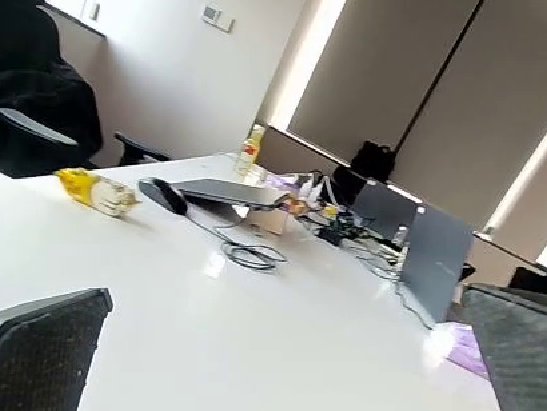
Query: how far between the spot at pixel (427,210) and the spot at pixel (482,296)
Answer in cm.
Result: 103.4 cm
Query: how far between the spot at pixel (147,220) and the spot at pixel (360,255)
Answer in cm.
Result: 76.9 cm
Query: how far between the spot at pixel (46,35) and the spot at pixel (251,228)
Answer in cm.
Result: 113.2 cm
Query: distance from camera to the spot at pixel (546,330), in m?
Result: 0.065 m
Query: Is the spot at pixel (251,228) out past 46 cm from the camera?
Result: yep
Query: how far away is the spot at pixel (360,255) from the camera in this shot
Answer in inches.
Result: 48.6 in
